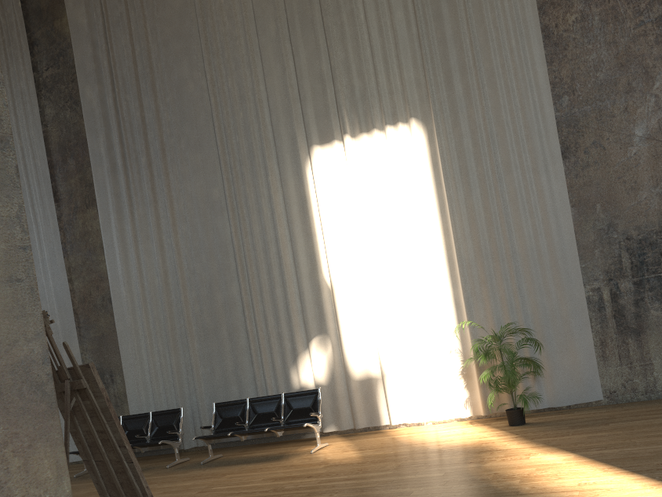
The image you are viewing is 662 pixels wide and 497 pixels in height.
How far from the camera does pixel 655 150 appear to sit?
9.11 meters

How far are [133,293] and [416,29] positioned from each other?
6.28m

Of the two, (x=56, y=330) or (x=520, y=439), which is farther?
(x=56, y=330)

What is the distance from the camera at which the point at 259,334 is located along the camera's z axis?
35.9 ft

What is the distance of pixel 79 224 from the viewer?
12732 millimetres

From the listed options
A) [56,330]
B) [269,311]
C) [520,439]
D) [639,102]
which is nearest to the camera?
[520,439]

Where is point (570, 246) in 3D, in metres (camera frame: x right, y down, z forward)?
(3.23, -0.03, 9.29)

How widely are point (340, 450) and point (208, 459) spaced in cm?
219

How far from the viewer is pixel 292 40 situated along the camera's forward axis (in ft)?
36.3

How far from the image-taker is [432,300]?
996 centimetres

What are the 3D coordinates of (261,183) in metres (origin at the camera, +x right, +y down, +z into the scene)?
(-1.09, -1.00, 11.14)

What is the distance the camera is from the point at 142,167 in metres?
12.1

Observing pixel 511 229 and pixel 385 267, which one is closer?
pixel 511 229

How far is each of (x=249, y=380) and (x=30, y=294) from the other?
8.00 meters

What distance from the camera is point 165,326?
463 inches

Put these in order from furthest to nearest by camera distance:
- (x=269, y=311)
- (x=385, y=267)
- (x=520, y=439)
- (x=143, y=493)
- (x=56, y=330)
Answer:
(x=56, y=330) > (x=269, y=311) > (x=385, y=267) > (x=520, y=439) > (x=143, y=493)

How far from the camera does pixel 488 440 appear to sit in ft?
25.8

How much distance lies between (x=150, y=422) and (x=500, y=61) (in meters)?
7.48

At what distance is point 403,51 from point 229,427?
238 inches

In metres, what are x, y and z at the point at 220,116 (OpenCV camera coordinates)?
(-1.77, -2.09, 11.56)

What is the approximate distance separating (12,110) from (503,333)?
9.81m

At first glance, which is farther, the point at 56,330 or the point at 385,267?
the point at 56,330

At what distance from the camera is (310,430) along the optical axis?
10.5 meters
